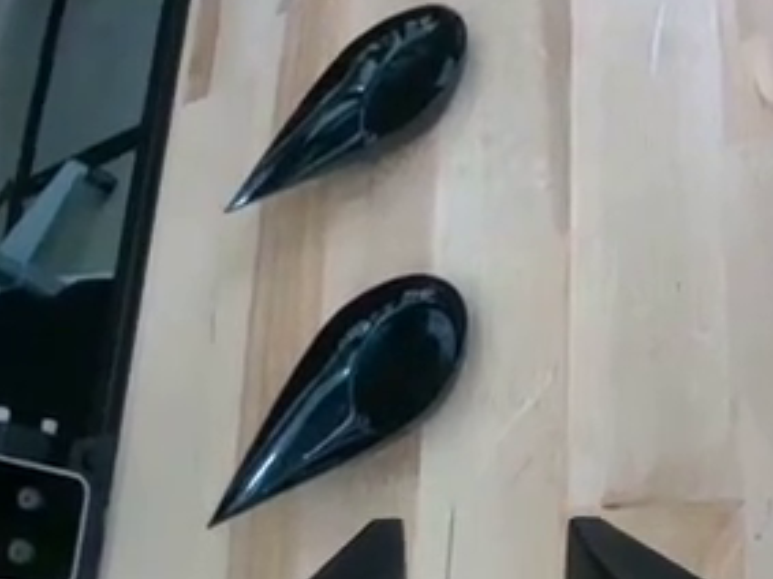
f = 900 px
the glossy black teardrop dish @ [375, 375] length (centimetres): 9.3
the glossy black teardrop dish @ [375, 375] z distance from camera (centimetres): 25.8
